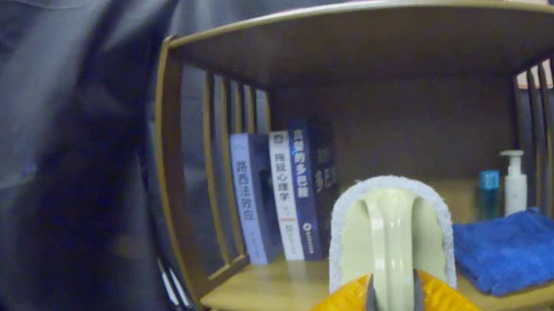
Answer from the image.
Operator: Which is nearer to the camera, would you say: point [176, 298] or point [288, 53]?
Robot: Point [288, 53].
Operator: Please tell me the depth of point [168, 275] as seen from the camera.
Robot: 29.5 inches.
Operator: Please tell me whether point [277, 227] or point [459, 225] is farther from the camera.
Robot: Point [277, 227].
